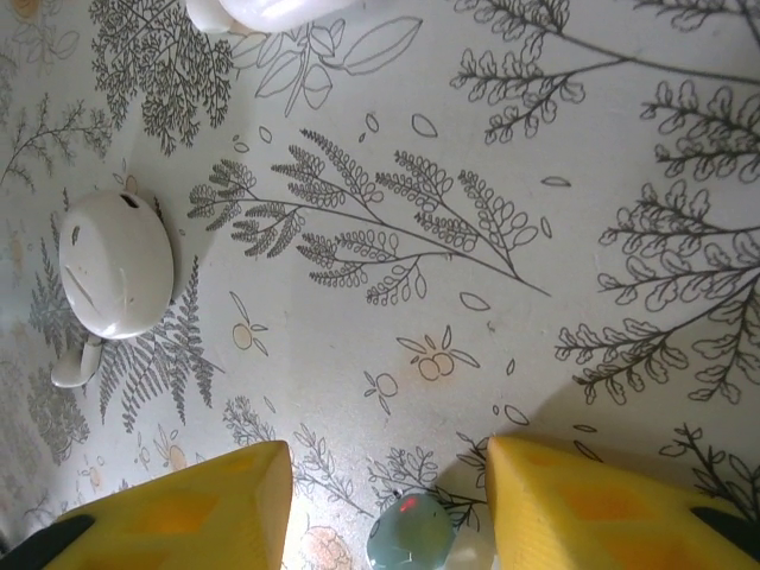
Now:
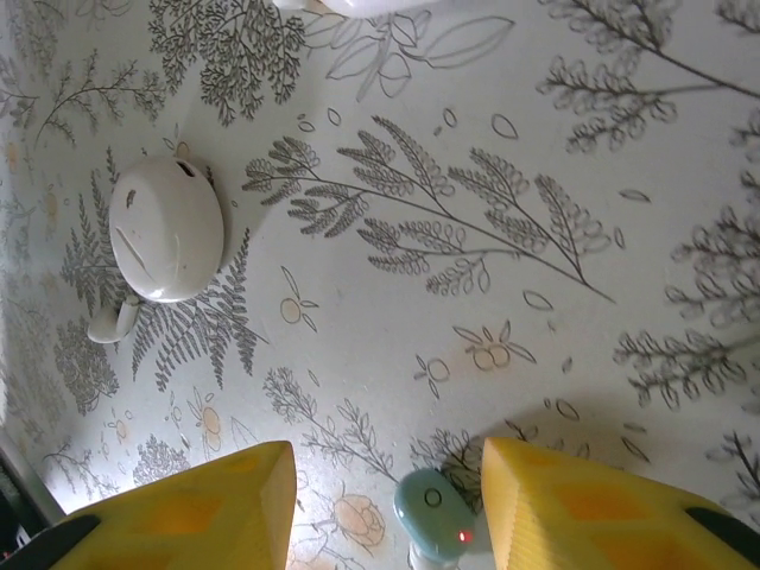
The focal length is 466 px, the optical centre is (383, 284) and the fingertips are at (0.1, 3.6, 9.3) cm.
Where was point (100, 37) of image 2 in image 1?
[50, 81]
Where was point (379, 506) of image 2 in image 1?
[344, 537]
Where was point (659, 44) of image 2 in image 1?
[560, 25]
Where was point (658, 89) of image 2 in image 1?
[565, 71]
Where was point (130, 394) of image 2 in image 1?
[100, 439]
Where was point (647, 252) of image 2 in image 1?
[575, 239]
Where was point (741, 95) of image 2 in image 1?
[644, 68]
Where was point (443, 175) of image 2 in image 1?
[371, 181]
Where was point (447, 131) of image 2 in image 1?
[370, 136]
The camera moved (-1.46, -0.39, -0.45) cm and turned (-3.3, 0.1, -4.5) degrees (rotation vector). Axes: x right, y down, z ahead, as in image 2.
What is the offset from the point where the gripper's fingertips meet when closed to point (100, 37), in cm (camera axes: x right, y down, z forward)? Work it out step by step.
Match in image 1: (50, 81)
Lens distortion: small
Without the rotation = (50, 81) rotated by (3.3, -0.1, 4.5) degrees = (58, 21)
Disparity in x = 58 - 100 = -42 px
Pixels from centre = 58 - 383 = -325 px
Depth = (focal length * move right - pixels from centre * move ahead) / disparity = (466 * (-1.46) - (-325) * (-0.45)) / (-42) = (-680.36 - 146.25) / (-42) = -826.61 / (-42) = 19.7 cm
Right of the camera: about -12.2 cm
Down from the camera: about -10.6 cm
From the fingertips = (right, down, depth) - fingertips = (-12.2, -10.6, 19.7) - (0.1, 3.6, 9.3) = (-12.3, -14.2, 10.4) cm
Would the fingertips close on that exact spot? no
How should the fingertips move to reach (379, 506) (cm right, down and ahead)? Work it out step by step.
Match in image 1: (344, 537)
Lens distortion: small
Without the rotation = (344, 537) rotated by (3.3, -0.1, 4.5) degrees = (326, 500)
Disparity in x = 326 - 379 = -53 px
Pixels from centre = 326 - 383 = -57 px
Depth = (focal length * move right - pixels from centre * move ahead) / disparity = (466 * (-1.46) - (-57) * (-0.45)) / (-53) = (-680.36 - 25.65) / (-53) = -706.01 / (-53) = 13.3 cm
Right of the camera = (x - centre x) * depth / focal length = (379 - 383) * 13.3 / 466 = -0.1 cm
Down from the camera = (y - centre y) * depth / focal length = (506 - 284) * 13.3 / 466 = 6.3 cm
From the fingertips = (right, down, depth) - fingertips = (-0.1, 6.3, 13.3) - (0.1, 3.6, 9.3) = (-0.2, 2.7, 4.0) cm
Would the fingertips close on that exact spot? no
